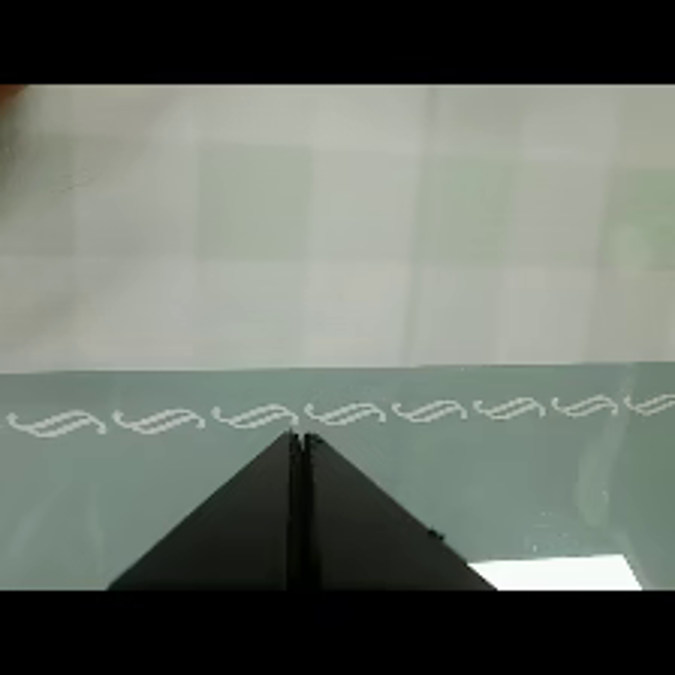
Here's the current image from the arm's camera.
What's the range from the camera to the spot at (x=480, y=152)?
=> approx. 10 in
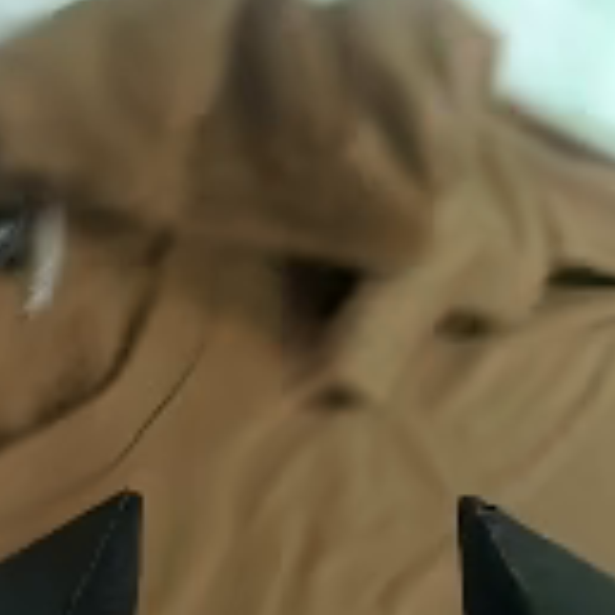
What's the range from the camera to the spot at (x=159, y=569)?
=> approx. 13 in
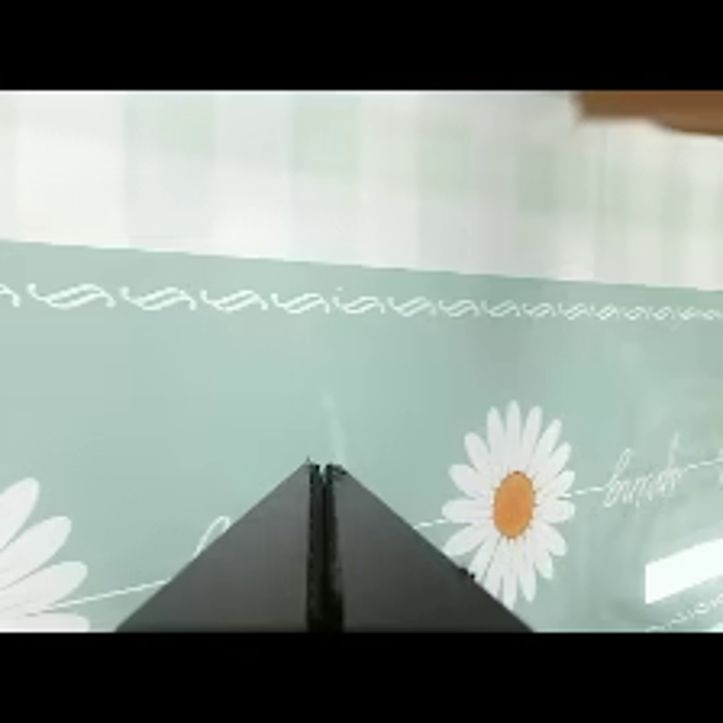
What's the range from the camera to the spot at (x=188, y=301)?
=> approx. 12 in
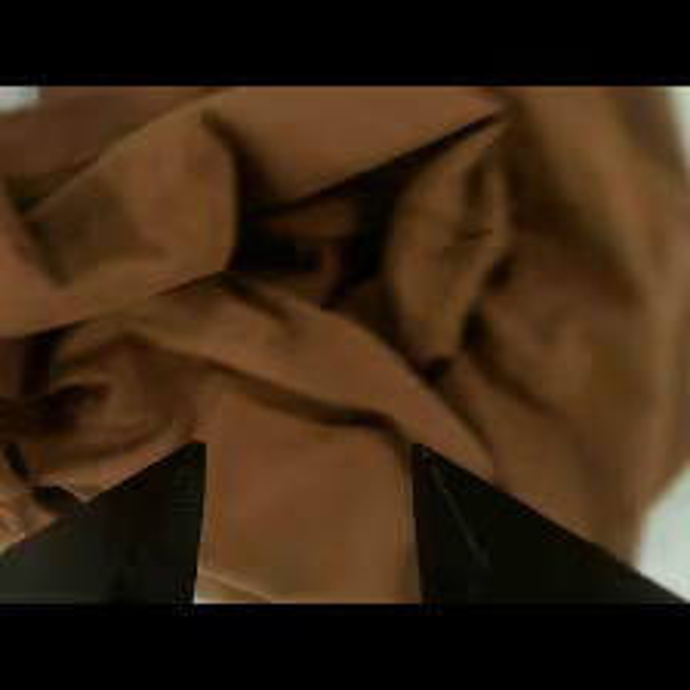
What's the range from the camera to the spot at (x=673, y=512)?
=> approx. 12 in
